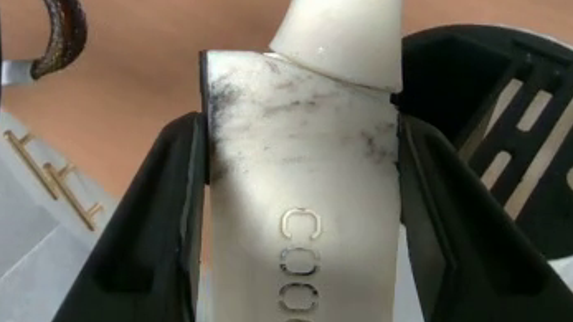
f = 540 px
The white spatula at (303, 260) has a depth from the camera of 14.5 cm.
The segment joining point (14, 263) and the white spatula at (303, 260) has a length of 132.7 cm.
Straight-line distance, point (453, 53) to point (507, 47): 2.8 cm.
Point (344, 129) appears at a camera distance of 14.6 cm.
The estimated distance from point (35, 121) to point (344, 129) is 55.0 cm.
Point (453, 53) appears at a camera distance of 29.6 cm.
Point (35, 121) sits 60.2 cm from the camera.
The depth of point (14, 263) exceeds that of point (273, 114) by 112.7 cm.
